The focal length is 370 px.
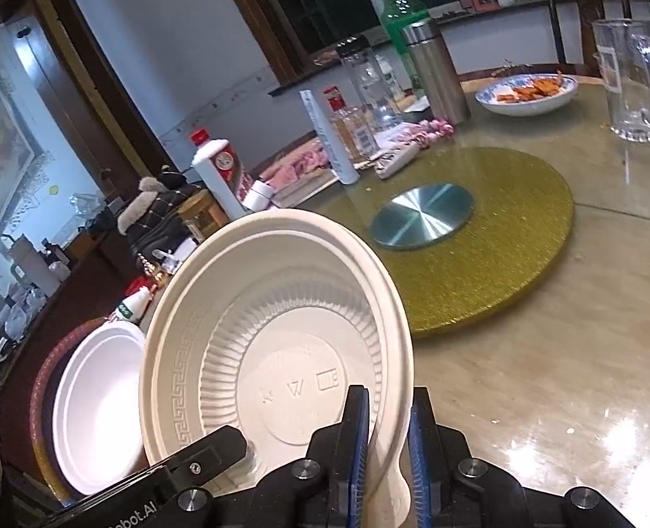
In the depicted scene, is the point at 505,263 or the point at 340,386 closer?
the point at 340,386

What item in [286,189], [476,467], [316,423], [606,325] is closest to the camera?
[476,467]

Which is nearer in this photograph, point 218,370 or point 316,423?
point 316,423

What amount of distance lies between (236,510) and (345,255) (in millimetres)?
101

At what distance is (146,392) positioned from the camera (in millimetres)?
169

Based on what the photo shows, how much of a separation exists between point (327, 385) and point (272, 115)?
187.1 cm

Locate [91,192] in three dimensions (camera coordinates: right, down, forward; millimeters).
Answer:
(-1169, -375, 1559)

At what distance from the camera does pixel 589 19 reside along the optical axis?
88.5 cm

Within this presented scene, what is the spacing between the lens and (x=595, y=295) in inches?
9.66

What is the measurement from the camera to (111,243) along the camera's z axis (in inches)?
56.46

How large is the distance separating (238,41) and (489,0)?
1.193 meters

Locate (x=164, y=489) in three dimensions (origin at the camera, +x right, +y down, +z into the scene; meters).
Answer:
(-0.063, 0.079, 0.109)

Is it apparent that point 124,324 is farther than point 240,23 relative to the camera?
No

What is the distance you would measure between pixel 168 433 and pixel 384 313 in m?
0.132

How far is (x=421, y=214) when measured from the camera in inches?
15.95

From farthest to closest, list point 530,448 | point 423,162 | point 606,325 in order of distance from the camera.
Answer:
point 423,162 > point 606,325 > point 530,448

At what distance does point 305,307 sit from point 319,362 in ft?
0.098

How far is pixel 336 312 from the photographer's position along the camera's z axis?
0.176m

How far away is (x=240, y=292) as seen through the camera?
0.662ft

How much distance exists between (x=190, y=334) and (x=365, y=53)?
64.5cm

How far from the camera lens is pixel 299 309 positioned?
19.0 centimetres

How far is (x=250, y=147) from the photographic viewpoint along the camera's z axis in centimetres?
196.0

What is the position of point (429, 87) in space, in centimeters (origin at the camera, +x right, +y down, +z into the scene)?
(16.5, -30.4, 56.3)
